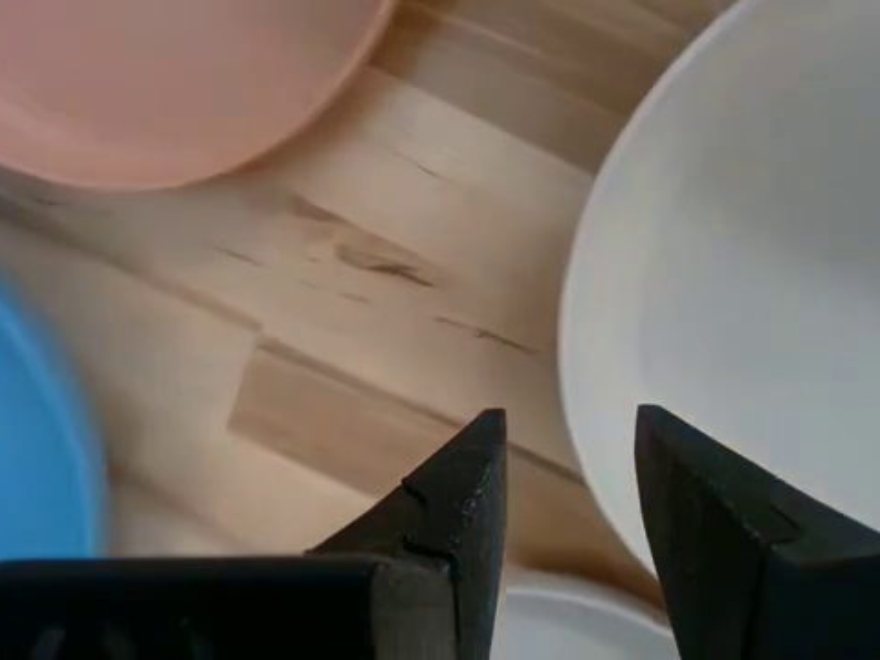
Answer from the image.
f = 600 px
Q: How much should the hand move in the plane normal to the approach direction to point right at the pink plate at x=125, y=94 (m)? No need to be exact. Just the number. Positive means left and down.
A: [0.13, -0.06]
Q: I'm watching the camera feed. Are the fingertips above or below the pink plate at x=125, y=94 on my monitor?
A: below
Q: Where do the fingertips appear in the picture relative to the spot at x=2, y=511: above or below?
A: above
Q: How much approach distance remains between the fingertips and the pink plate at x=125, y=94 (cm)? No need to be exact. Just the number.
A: 10
